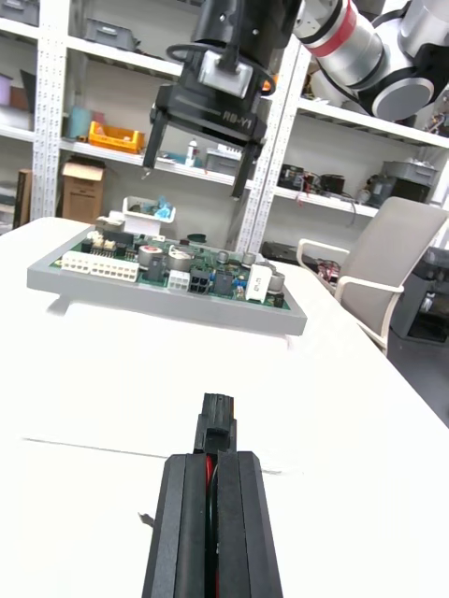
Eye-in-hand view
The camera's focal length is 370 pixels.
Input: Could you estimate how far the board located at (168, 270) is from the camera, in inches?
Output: 11.0 inches.
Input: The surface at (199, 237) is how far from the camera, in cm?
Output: 279.6 centimeters.
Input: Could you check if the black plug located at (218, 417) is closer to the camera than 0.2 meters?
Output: Yes.
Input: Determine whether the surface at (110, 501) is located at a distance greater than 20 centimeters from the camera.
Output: Yes.
